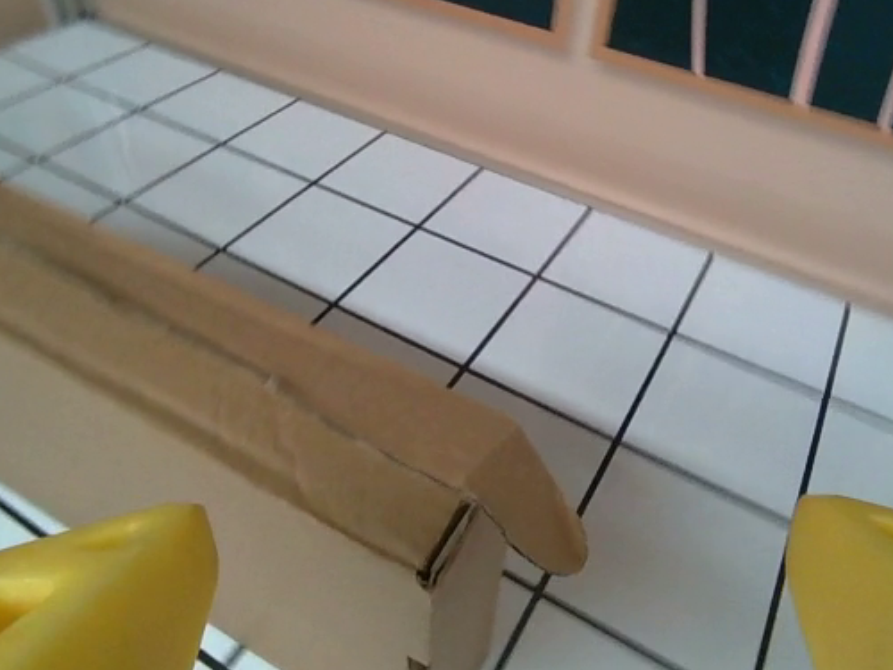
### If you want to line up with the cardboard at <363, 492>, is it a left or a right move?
left

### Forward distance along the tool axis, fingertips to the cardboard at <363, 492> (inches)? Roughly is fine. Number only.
3

